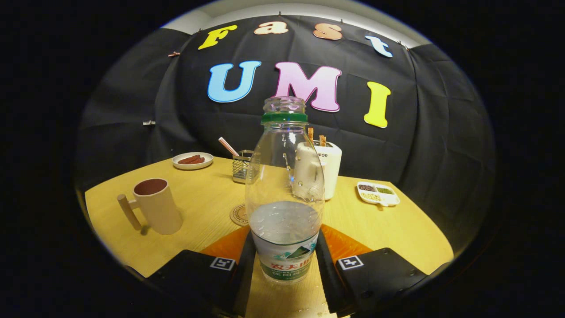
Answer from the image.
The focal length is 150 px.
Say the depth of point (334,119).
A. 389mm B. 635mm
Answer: B. 635mm
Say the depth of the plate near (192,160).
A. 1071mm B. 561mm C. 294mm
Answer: B. 561mm
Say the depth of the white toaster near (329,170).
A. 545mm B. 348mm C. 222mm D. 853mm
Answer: B. 348mm
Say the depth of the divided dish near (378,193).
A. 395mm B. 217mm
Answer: A. 395mm
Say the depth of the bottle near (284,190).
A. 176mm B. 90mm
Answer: B. 90mm
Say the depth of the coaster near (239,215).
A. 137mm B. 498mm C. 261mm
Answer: C. 261mm
